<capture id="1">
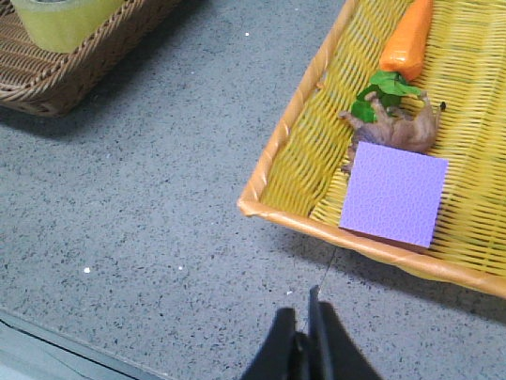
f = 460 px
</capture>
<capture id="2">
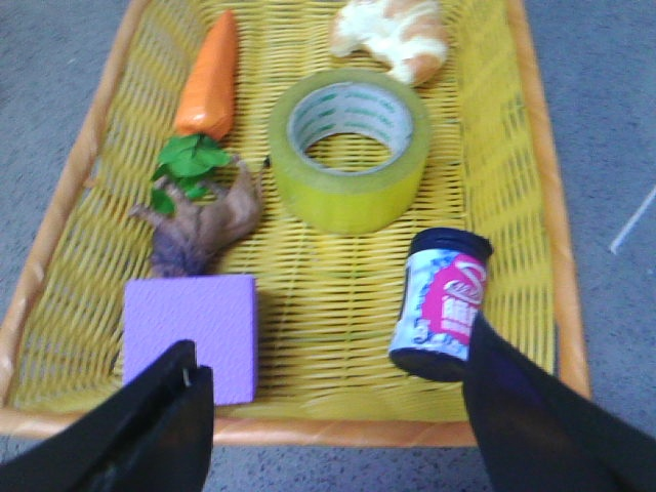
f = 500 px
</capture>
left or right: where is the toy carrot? left
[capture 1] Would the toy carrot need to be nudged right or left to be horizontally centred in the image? left
